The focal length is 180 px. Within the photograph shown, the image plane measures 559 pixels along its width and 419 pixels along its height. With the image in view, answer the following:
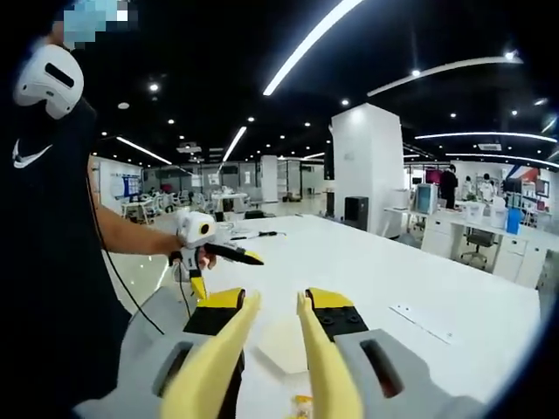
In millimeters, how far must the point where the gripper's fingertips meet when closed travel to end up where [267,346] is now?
371

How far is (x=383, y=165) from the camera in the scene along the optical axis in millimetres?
2765

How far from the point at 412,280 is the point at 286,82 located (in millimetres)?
3053

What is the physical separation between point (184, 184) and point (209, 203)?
120.4cm

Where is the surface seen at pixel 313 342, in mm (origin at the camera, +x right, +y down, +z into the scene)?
(14, 53, 58)

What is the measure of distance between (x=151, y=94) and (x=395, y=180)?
15.409ft

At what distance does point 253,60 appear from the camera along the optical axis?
74.04 inches

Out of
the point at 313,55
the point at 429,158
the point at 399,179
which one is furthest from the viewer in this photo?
the point at 429,158

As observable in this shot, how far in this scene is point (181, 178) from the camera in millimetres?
5862

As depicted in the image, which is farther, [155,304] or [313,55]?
[313,55]

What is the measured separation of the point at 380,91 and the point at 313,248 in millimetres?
2885

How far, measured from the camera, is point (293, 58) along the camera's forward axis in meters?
1.53

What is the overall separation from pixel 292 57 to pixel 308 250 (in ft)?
6.42

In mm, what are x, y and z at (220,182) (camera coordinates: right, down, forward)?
(-1880, -911, 5903)

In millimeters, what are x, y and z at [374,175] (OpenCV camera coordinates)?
(1603, -582, 2715)

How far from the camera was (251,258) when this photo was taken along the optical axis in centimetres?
40.0

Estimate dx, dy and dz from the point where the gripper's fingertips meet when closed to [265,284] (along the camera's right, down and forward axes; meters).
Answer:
(-0.060, 0.243, 0.575)

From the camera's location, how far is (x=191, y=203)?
604.5 cm

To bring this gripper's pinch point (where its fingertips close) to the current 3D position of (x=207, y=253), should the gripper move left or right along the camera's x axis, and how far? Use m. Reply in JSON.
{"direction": "left", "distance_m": 0.173}

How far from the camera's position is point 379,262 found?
2.674 ft

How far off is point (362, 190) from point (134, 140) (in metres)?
6.08

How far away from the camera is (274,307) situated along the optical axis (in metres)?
0.55

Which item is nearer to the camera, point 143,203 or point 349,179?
point 349,179

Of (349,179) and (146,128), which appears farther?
(146,128)

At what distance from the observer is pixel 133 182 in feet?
17.98

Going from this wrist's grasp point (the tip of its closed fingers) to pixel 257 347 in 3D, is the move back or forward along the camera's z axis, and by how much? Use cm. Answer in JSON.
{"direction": "forward", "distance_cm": 24.5}

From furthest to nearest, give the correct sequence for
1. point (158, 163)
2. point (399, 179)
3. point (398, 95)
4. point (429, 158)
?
1. point (158, 163)
2. point (429, 158)
3. point (399, 179)
4. point (398, 95)
